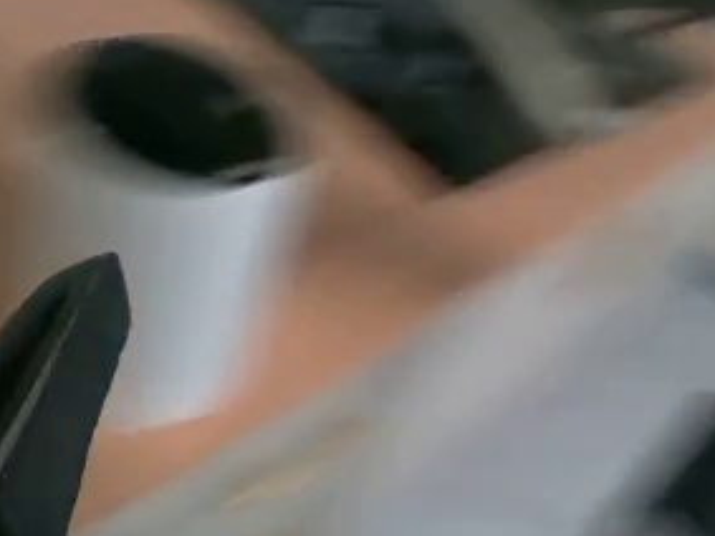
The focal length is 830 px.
Measured from the camera, the holder at pixel [168, 206] is 42.3 cm away.
The estimated depth of the point at [312, 99] from the camera is 86.7 cm.
Measured from the camera, the point at [602, 158] is 103.1 cm away.
The point at [137, 125] lies at a distance from the point at [312, 99] of about 43.0 cm.
From the lens, the point at [137, 125] is about 45.5 cm away.
The holder at pixel [168, 206] lies at a distance from the point at [89, 92] of about 7.7 cm.
The distance from the camera to the point at [180, 221] is 43.5 cm.
Depth comparison of the point at [188, 233] and the point at [157, 367]: the farther is the point at [157, 367].
